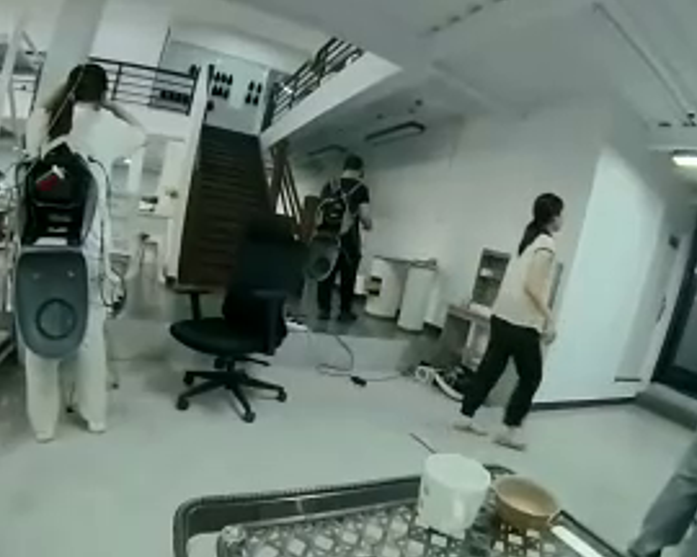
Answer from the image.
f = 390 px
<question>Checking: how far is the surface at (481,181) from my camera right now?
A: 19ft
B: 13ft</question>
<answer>B: 13ft</answer>
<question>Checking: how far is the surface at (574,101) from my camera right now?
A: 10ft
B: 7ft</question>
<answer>A: 10ft</answer>
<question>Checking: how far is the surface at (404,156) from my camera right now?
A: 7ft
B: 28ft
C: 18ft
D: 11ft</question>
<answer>C: 18ft</answer>
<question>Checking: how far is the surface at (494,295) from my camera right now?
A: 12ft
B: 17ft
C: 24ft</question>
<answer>A: 12ft</answer>
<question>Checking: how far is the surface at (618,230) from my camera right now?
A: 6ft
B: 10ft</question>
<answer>B: 10ft</answer>
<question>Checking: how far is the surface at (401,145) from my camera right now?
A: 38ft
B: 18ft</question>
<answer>B: 18ft</answer>
